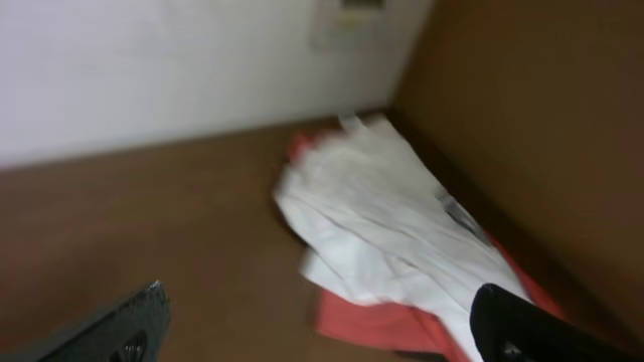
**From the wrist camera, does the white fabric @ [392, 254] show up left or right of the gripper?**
right

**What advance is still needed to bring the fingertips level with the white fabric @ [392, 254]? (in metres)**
0.243

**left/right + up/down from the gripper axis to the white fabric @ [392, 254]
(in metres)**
0.086 right, 0.170 down

